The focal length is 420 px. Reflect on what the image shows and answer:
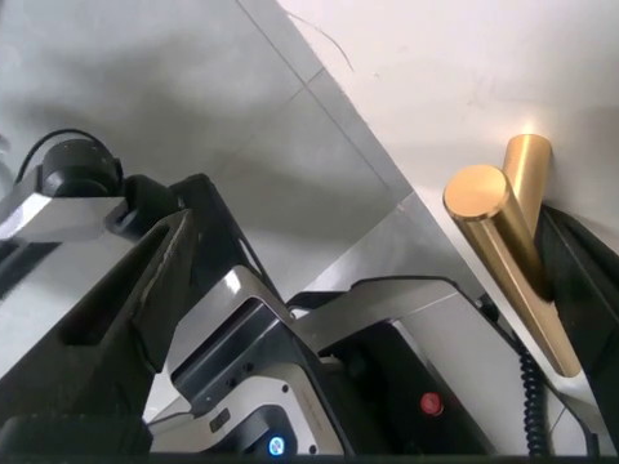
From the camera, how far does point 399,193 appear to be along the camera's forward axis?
946 millimetres

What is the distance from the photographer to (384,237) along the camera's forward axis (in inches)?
38.06

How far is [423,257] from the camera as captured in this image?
0.89 metres

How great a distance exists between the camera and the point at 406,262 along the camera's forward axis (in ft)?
2.97

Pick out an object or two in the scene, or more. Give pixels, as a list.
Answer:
- handle (507,258)
